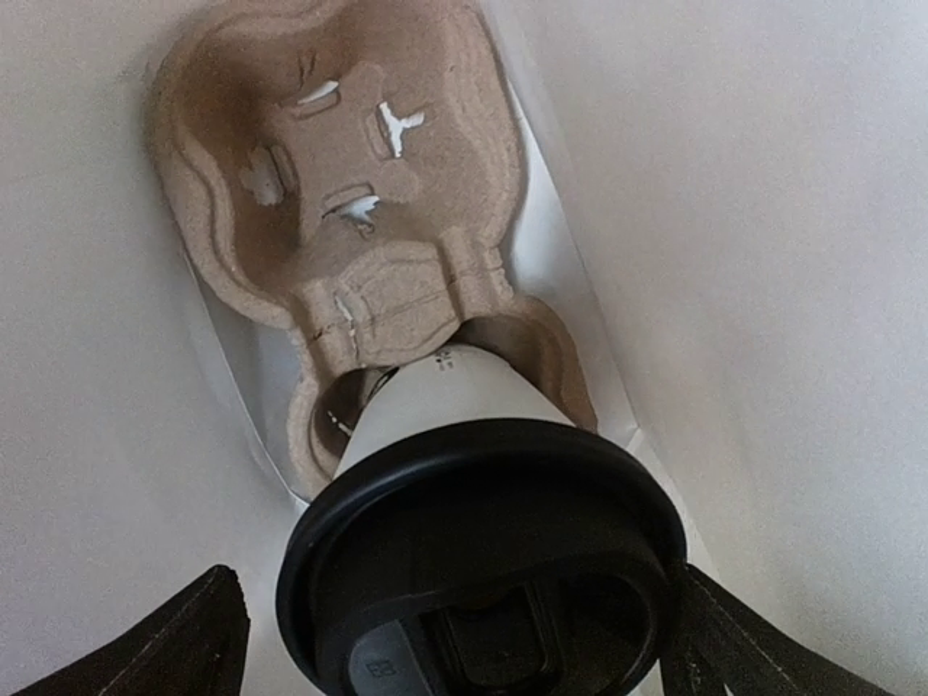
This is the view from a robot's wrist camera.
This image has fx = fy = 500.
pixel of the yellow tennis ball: Not visible
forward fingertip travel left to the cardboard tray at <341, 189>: 13.8 centimeters
